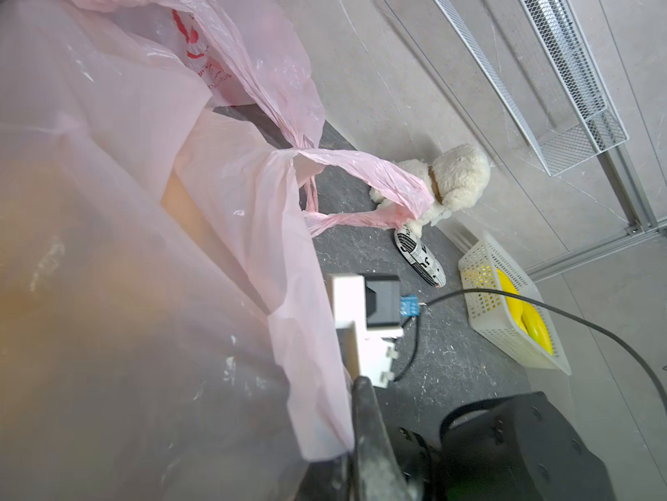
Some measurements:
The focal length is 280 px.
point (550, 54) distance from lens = 475 millimeters
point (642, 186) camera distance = 654 millimeters
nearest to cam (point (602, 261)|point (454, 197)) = point (454, 197)
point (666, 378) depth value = 595 millimeters
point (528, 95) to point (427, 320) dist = 492 millimeters
